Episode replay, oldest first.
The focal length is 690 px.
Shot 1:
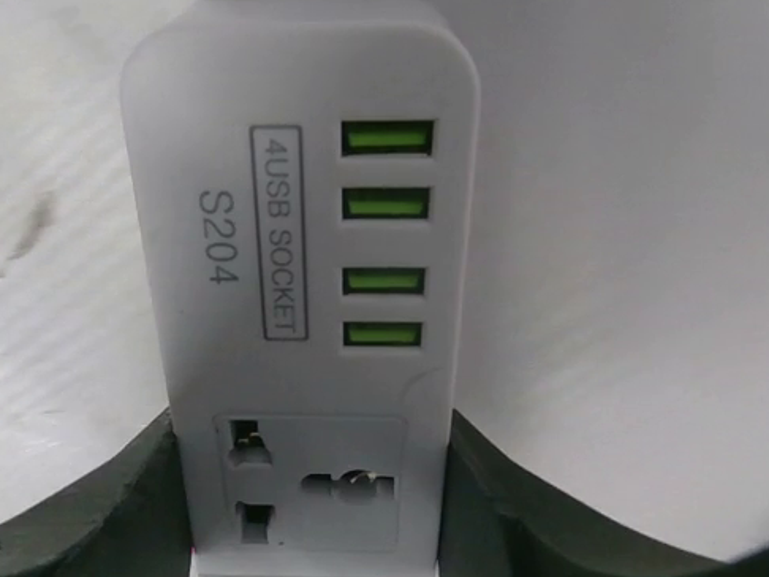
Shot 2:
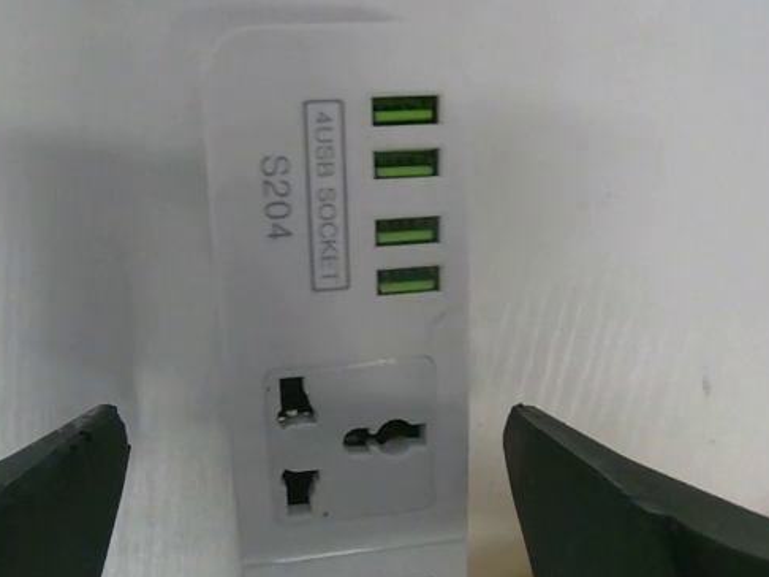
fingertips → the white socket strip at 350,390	2 cm
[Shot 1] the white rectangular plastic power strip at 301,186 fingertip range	7 cm
